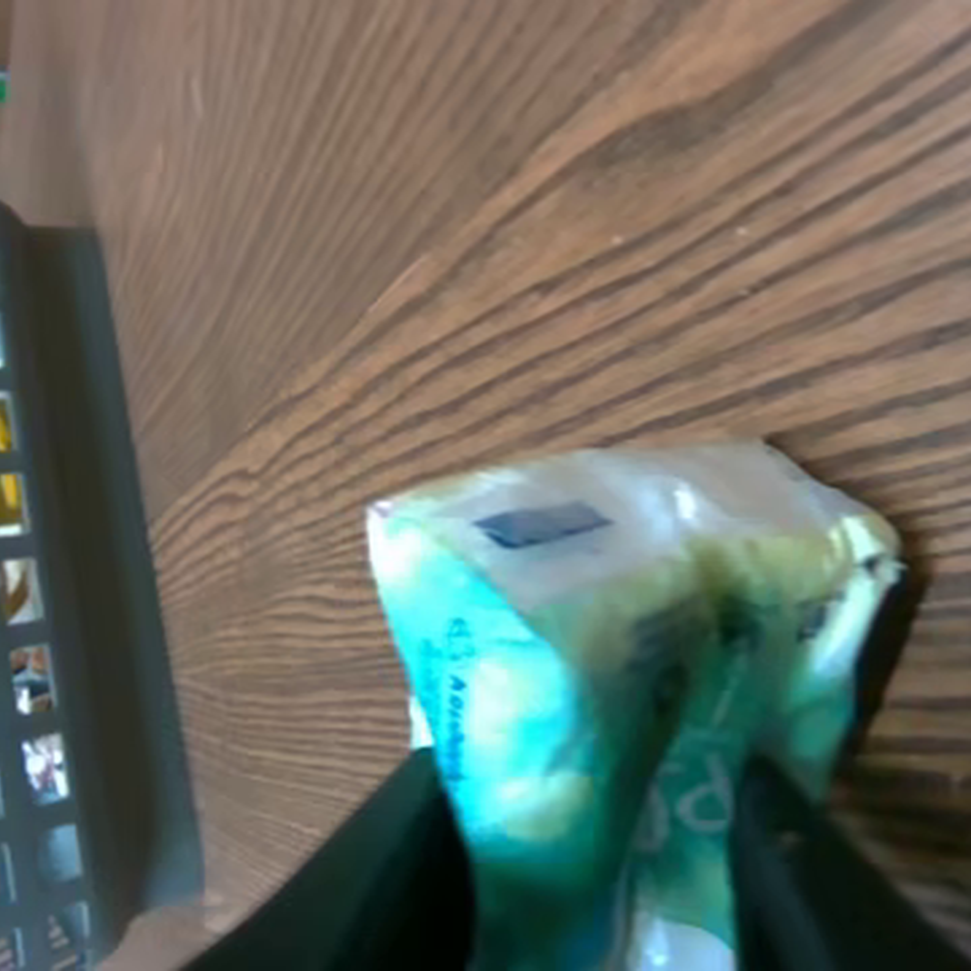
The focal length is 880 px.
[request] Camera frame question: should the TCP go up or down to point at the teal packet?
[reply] up
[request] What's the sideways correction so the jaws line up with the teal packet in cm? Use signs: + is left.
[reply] -0.4
